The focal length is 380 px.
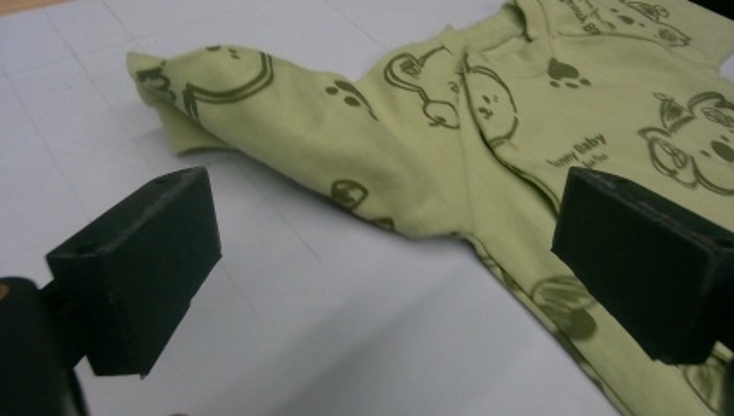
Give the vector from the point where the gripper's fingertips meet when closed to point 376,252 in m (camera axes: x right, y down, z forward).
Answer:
(-0.001, 0.023, 0.048)

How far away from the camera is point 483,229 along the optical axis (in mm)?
161

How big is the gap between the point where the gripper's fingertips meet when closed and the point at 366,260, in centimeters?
5.2

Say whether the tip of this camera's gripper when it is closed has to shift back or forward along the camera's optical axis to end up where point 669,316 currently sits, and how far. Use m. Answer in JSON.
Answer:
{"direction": "back", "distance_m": 0.043}

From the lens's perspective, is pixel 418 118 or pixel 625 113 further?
pixel 625 113

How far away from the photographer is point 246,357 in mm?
127

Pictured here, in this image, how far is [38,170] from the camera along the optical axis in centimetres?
15.4

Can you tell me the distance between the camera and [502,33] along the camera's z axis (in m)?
0.247

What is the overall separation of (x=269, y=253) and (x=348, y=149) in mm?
52

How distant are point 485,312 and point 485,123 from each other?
0.097m

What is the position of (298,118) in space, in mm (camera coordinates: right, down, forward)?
(-27, -36, 149)

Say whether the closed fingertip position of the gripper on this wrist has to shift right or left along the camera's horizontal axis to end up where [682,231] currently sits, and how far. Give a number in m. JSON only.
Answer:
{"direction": "right", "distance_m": 0.048}

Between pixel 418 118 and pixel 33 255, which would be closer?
pixel 33 255

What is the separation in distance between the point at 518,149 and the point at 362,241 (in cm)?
9.3

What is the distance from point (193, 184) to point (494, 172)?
13.7 centimetres

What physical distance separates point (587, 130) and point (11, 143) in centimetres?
28.1

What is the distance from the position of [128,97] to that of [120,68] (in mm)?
24

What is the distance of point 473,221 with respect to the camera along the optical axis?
162mm

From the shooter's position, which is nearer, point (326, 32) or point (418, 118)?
point (418, 118)

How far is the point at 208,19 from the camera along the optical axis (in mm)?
226

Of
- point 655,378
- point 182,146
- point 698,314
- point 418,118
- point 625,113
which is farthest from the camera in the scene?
point 625,113

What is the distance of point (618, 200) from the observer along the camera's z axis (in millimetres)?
73

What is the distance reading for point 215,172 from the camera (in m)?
0.166

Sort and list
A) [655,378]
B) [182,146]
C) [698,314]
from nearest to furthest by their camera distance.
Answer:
[698,314] < [655,378] < [182,146]

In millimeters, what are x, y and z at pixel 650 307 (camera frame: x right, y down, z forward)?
(51, 18, 68)

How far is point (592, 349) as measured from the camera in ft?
0.450

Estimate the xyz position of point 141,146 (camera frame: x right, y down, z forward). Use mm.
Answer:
(-102, -28, 168)
